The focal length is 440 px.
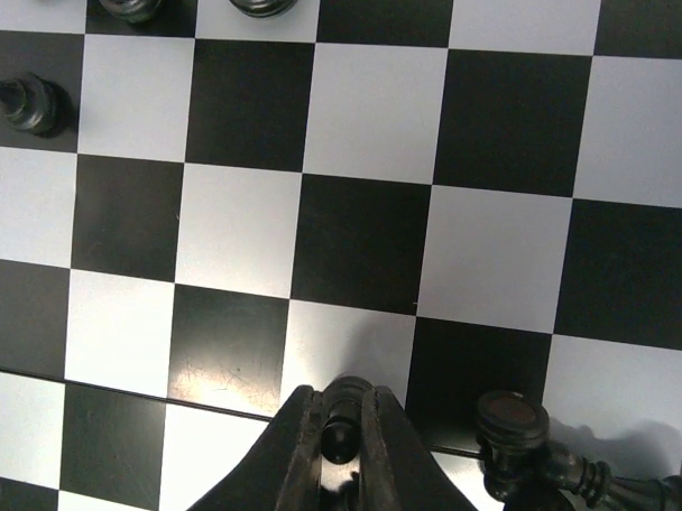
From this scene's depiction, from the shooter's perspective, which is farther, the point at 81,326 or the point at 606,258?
the point at 81,326

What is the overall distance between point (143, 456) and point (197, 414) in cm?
2.1

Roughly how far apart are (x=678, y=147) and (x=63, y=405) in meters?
0.169

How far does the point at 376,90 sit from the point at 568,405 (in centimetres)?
8.7

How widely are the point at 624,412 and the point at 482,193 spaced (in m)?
0.060

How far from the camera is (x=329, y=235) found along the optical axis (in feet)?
0.355

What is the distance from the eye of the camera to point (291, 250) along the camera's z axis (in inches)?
4.33

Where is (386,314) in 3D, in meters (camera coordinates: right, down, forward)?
(0.011, 0.014, 0.107)

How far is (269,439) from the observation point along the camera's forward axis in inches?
2.56

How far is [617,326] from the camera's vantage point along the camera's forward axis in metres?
0.099

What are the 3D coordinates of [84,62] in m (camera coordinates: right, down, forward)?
(-0.068, -0.052, 0.116)

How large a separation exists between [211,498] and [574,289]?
8.7 cm

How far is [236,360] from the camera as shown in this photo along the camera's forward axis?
114 millimetres

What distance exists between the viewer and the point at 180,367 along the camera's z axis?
117 mm

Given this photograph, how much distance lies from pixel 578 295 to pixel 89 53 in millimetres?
138

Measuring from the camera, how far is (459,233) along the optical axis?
10.3 centimetres

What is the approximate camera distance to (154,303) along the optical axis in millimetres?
117

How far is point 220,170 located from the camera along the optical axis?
0.112m

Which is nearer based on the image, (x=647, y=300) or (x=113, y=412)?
(x=647, y=300)

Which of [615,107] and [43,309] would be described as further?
[43,309]

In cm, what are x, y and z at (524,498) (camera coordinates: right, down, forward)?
(4.1, 5.4, 9.7)
